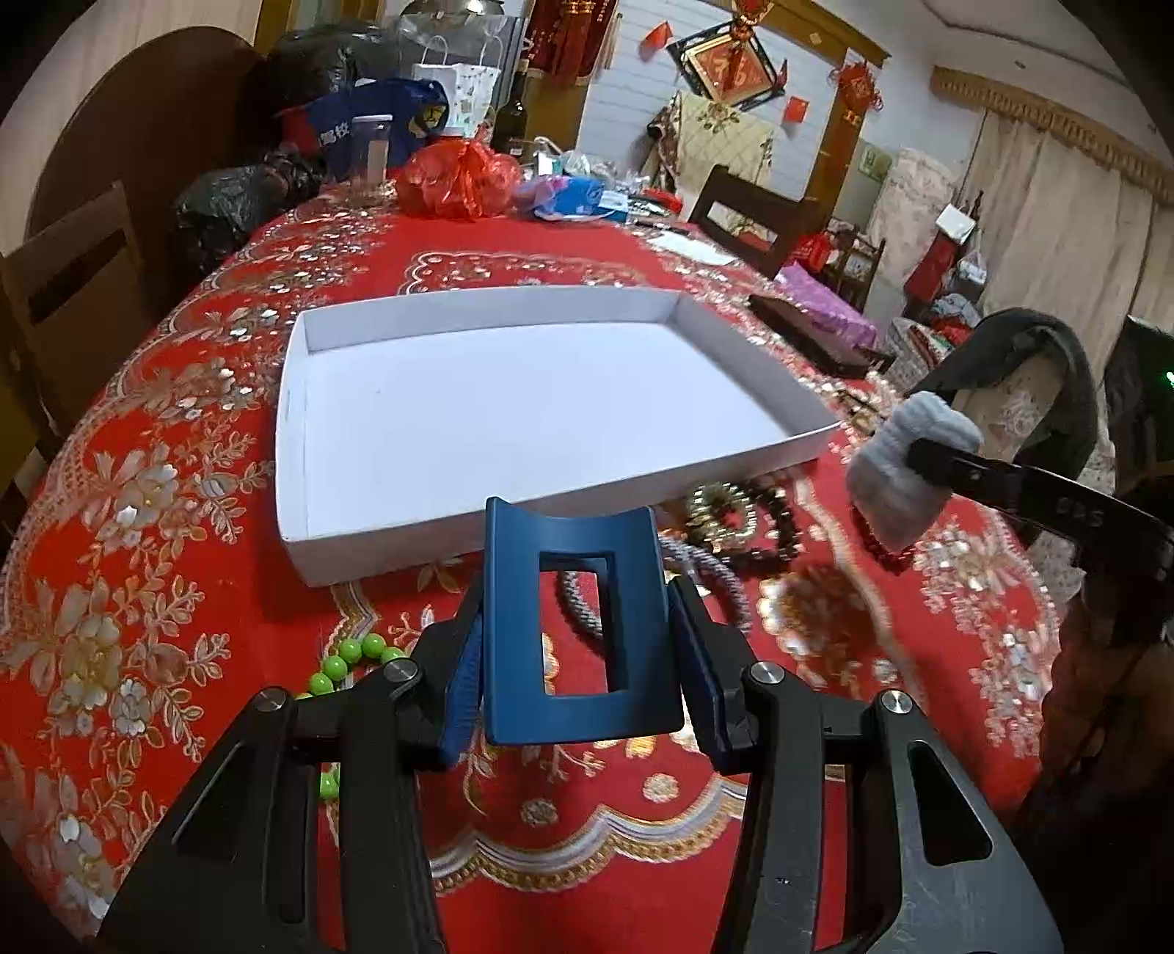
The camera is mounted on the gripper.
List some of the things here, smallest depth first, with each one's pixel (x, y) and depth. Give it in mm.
1. green bead bracelet: [335, 668]; 137 mm
2. gray bead bracelet: [693, 561]; 204 mm
3. clear plastic jar: [370, 134]; 557 mm
4. red plastic bag: [453, 177]; 580 mm
5. wooden chair: [789, 219]; 717 mm
6. dark wine bottle: [511, 122]; 743 mm
7. red plastic bag: [813, 251]; 2747 mm
8. wooden chair: [854, 290]; 2763 mm

